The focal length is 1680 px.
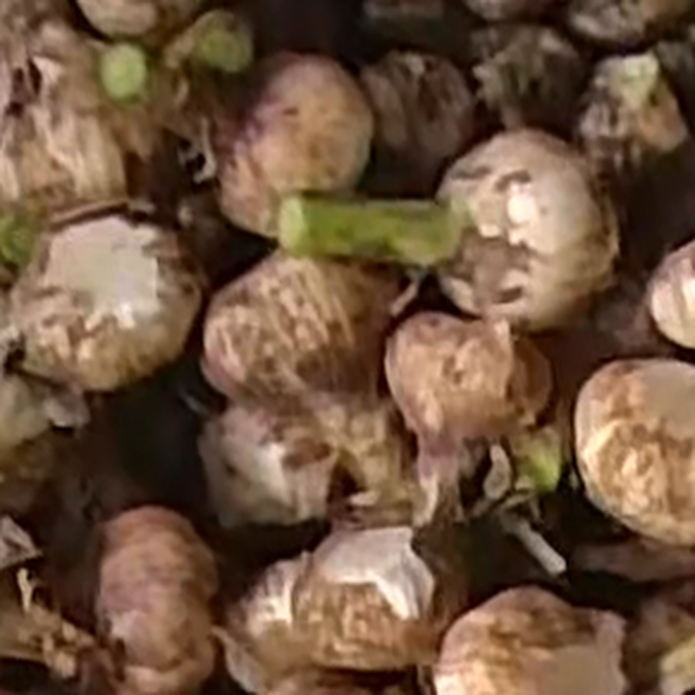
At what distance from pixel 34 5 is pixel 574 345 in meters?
0.186

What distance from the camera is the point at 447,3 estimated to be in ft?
1.791

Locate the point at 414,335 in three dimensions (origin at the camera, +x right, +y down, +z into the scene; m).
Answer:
(0.019, -0.003, 0.478)

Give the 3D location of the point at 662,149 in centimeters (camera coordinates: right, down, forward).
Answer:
(9.9, -6.2, 53.2)

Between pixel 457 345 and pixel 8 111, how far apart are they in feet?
0.492

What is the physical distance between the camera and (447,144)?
517mm

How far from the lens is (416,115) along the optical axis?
1.669ft

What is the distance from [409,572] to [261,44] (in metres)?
0.165

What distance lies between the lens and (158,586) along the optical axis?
17.67 inches

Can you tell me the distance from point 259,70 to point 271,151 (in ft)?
0.076

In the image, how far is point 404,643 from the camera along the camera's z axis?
426 mm

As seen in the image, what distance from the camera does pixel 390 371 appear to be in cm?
49.0

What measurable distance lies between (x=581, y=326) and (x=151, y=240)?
0.429 feet

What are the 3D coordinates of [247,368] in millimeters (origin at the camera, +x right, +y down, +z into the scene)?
(-28, 6, 478)

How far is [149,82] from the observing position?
454mm

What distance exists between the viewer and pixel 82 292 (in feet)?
1.555

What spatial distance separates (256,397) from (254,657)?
0.263 ft

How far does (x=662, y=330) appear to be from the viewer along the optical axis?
502 mm
